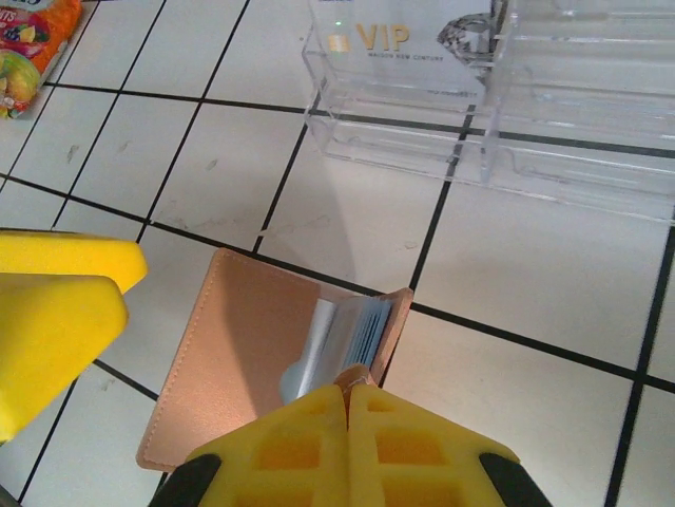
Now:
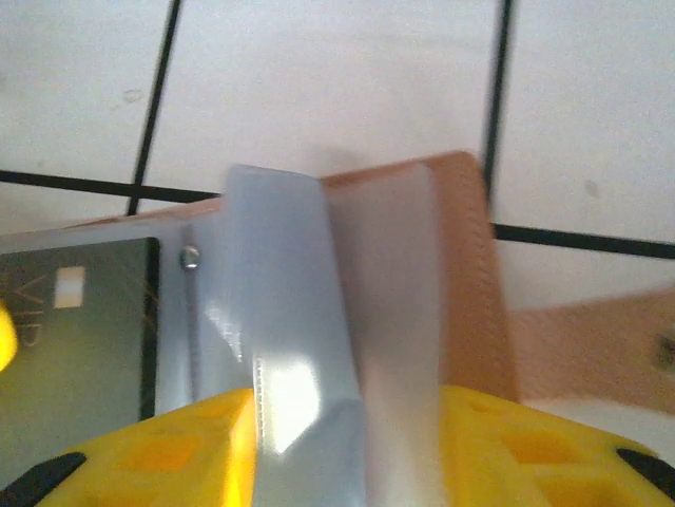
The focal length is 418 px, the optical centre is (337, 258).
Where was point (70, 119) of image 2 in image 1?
[368, 251]
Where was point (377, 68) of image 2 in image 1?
[575, 259]
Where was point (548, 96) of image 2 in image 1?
out of view
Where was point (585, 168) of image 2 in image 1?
out of view
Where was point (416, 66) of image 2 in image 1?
[603, 262]
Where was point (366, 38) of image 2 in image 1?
[570, 238]
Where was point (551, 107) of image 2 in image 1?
out of view
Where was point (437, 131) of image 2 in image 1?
[614, 307]
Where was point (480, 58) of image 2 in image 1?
[649, 266]
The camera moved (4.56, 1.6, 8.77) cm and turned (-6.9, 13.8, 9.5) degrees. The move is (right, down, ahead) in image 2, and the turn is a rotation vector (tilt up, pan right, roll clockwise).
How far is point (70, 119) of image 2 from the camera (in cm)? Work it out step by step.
Match in image 1: (368, 251)
Lens distortion: small
With the camera's turn undone = (368, 251) rotated by (6.9, -13.8, -9.5) degrees = (261, 203)
Parallax in x = 261 - 70 = 191 px
Pixels from centre = 261 - 337 = -76 px
Depth = (focal length * move right - pixels from centre * move ahead) / parallax = (418 * 4.56 - (-76) * 8.77) / 191 = (1906.08 - (-666.52)) / 191 = 2572.6 / 191 = 13.5 cm
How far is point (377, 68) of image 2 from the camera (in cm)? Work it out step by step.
Match in image 1: (575, 259)
Lens distortion: small
With the camera's turn undone = (575, 259) rotated by (6.9, -13.8, -9.5) degrees = (451, 183)
Parallax in y = 183 - 68 = 115 px
Pixels from centre = 183 - 258 = -75 px
Depth = (focal length * move down - pixels from centre * move ahead) / parallax = (418 * 1.6 - (-75) * 8.77) / 115 = (668.8 - (-657.75)) / 115 = 1326.55 / 115 = 11.5 cm
